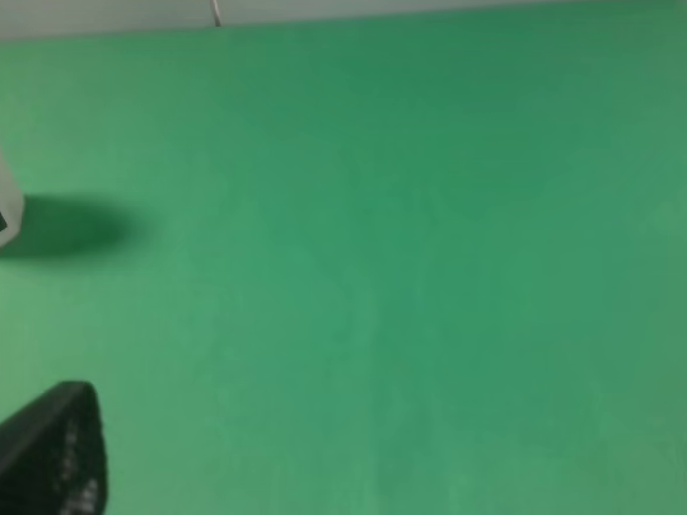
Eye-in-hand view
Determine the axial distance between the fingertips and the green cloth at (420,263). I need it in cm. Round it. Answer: 33 cm
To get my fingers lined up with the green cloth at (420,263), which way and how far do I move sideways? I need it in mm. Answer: right by 31 mm
